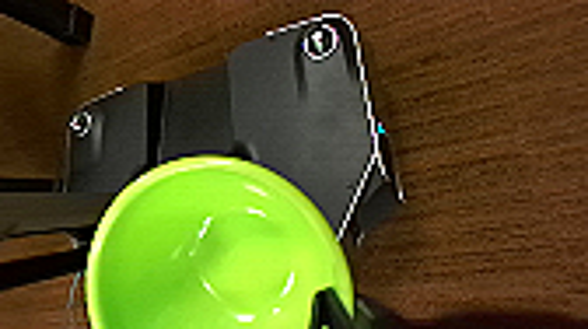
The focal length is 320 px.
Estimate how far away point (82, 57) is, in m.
1.065
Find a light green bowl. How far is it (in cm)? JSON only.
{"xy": [215, 257], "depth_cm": 16.9}
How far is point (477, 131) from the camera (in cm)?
63.6
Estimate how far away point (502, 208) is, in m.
0.617
